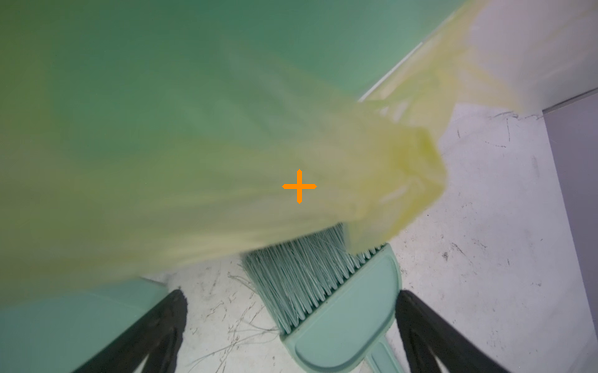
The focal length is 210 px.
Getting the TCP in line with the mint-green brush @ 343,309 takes 4.4 cm to the right and 8.3 cm down.
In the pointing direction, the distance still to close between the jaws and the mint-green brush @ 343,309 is 5.3 cm.
